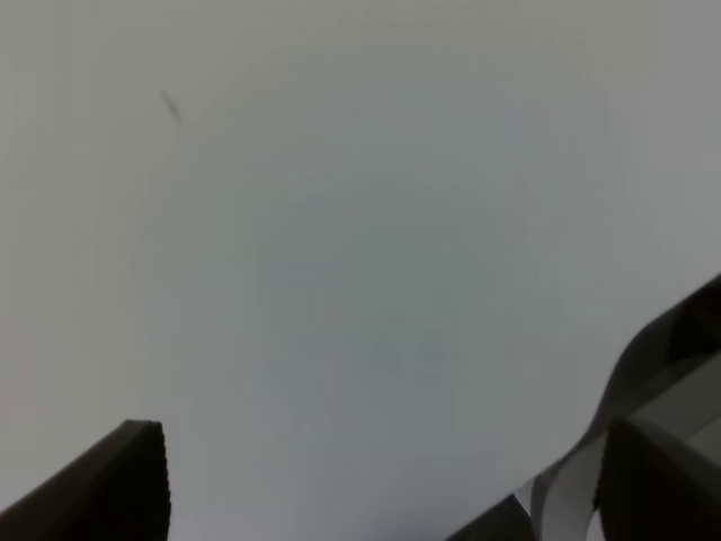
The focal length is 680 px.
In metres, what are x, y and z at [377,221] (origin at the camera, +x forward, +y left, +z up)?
(0.287, -0.007, 0.019)

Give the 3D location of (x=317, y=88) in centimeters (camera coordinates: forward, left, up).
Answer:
(28.8, 1.8, 7.5)

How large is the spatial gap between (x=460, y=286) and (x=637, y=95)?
0.346ft

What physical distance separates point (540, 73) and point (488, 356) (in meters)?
0.118

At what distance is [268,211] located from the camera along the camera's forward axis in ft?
0.951

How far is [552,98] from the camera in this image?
0.929 ft

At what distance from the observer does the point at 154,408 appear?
0.293 meters

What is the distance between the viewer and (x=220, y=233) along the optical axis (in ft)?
0.955

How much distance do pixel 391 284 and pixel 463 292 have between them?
1.19 inches

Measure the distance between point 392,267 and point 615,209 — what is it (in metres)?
0.094

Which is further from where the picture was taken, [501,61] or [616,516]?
[501,61]

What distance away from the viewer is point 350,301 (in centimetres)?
28.8

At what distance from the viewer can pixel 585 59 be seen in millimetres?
282

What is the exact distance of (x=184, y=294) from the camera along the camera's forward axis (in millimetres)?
292

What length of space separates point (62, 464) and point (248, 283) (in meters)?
0.111

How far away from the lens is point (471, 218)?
11.22 inches

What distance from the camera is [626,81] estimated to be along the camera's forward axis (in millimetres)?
282

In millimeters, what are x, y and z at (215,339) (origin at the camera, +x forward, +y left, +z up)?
(291, 61, -31)

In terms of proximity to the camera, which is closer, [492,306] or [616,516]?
[616,516]

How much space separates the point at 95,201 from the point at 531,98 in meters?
0.188

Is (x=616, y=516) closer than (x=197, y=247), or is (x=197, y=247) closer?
(x=616, y=516)
